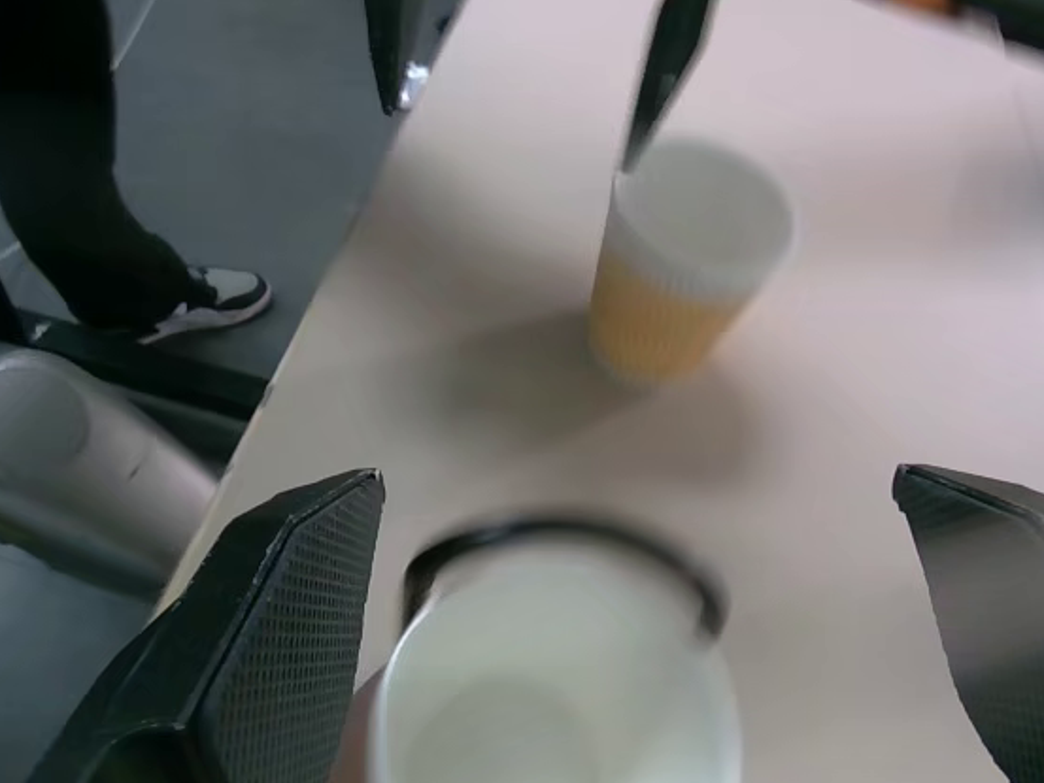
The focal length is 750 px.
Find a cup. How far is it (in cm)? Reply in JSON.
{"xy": [699, 229], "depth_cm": 27.8}
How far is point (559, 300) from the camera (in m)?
0.341
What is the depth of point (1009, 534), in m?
0.077
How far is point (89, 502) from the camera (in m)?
0.407
